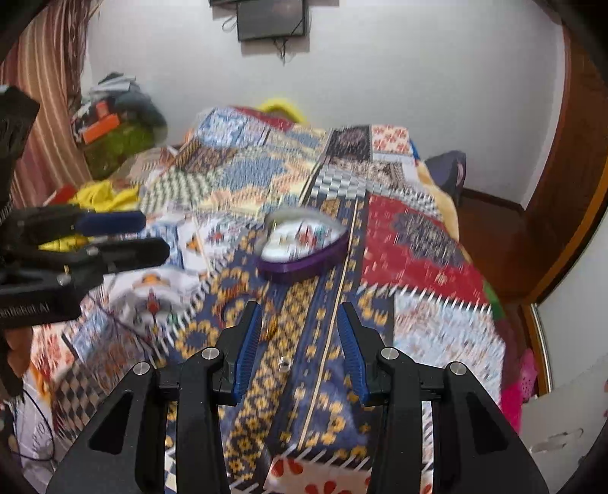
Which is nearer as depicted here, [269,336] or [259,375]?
[259,375]

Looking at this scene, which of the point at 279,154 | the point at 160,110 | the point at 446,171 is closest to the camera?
the point at 279,154

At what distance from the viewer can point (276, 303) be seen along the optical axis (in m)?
0.214

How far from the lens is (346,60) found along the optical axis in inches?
38.24

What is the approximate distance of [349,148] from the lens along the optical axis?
2.146ft

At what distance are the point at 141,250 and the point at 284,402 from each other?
0.136m

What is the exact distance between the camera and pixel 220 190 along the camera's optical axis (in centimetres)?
38.0

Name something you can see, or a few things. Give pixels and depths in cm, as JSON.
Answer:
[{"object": "quilt", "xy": [415, 243], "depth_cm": 25.2}]

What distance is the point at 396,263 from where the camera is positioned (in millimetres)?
233

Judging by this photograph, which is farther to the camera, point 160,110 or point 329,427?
point 160,110

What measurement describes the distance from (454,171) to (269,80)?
3.979 ft

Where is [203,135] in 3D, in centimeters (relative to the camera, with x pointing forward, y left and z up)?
(58.6, 26.9, 33.7)

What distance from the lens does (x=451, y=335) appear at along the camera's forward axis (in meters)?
0.158

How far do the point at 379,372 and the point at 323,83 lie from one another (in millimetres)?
1460

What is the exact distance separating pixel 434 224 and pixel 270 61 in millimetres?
1355

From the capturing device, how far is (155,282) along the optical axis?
21.2 centimetres

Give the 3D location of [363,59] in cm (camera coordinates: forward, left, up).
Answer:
(94.5, -37.4, 107.7)

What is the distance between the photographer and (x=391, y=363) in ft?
0.224
